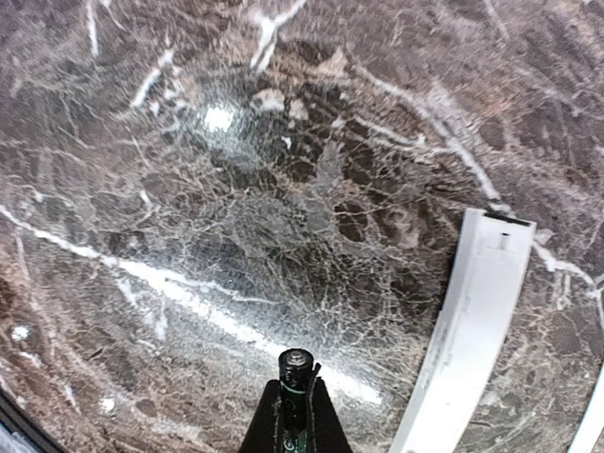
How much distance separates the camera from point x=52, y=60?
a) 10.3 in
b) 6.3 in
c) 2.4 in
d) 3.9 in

b

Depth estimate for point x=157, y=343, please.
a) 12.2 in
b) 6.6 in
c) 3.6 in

b

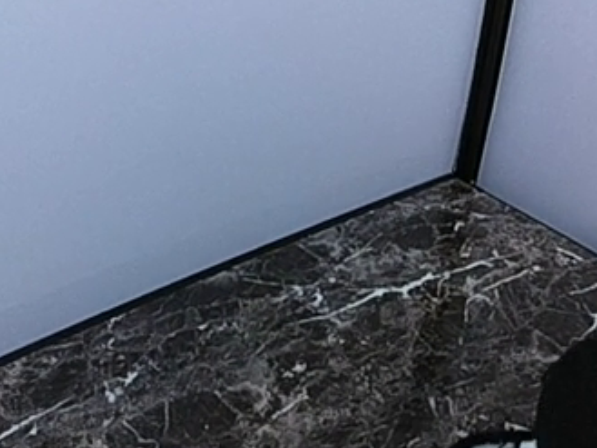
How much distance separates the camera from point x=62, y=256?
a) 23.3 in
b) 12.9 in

a

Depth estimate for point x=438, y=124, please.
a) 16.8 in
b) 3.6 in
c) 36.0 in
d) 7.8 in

c

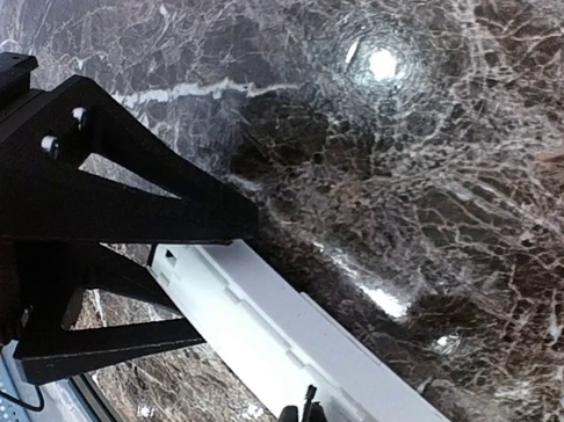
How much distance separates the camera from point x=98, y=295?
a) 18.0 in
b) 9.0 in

b

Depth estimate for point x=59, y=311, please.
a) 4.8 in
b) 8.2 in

a

